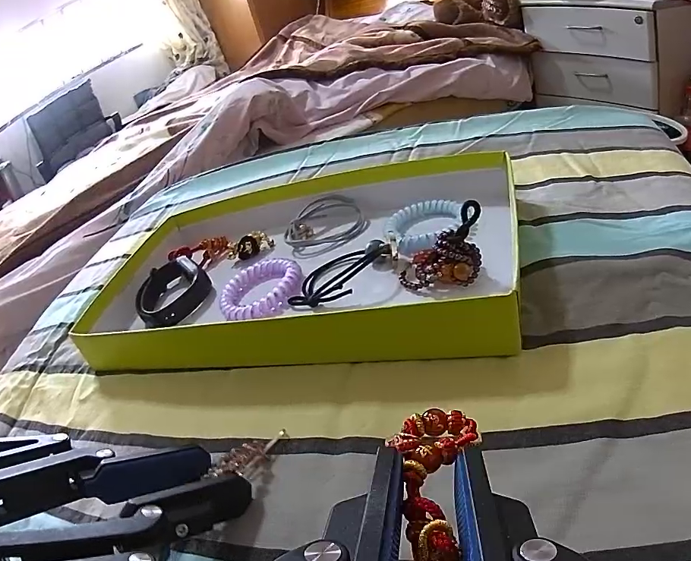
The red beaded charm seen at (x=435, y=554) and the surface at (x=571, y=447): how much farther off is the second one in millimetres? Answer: Around 48mm
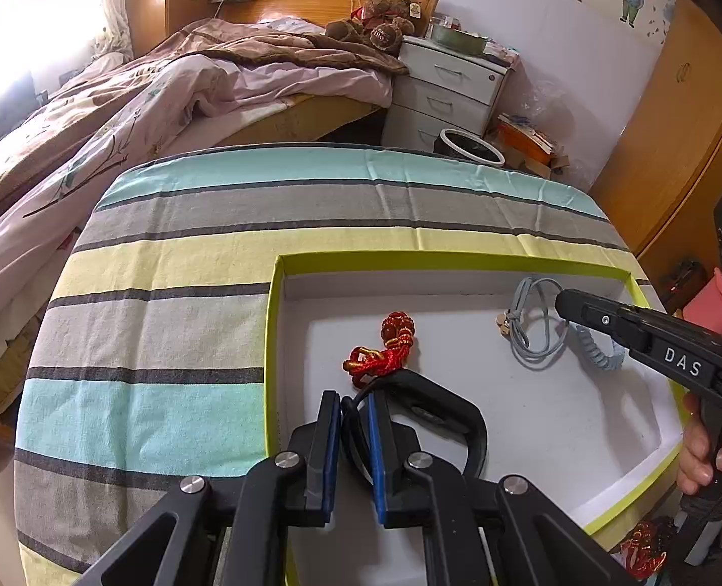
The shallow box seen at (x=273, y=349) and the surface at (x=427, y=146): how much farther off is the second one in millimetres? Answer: Around 1033mm
